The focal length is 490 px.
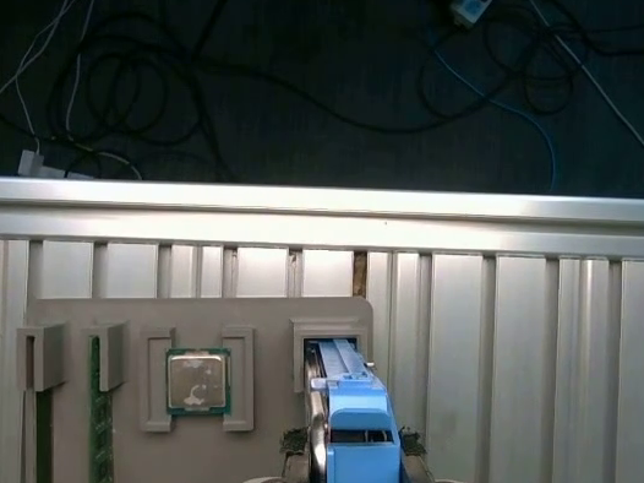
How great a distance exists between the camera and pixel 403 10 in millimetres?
1147

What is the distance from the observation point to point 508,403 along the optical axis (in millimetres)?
295

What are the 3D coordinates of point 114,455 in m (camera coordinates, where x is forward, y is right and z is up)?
(0.276, -0.123, -0.127)

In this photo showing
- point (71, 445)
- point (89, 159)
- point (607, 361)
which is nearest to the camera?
point (71, 445)

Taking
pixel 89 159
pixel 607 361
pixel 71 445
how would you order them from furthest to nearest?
pixel 89 159 > pixel 607 361 > pixel 71 445

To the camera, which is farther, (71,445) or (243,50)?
(243,50)

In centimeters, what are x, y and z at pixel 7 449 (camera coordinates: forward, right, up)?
(27.9, -19.0, -12.5)

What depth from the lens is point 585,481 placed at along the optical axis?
294 millimetres

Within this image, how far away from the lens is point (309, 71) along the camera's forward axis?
1.134 meters

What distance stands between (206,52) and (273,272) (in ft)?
3.224

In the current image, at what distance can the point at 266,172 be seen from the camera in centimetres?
112.3

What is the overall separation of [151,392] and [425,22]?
3.639 feet

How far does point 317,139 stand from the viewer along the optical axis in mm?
1129

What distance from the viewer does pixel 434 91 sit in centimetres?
114.2

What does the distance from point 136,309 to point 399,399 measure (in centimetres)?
16.7

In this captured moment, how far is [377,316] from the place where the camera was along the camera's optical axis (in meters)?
0.295

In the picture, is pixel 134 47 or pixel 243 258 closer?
pixel 243 258

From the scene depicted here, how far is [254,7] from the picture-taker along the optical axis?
113.6cm

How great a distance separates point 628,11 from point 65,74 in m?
1.324

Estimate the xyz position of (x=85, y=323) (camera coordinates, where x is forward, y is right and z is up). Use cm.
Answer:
(27.8, -14.0, -4.8)

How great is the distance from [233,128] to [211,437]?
3.075 ft

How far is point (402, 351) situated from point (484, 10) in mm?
1071
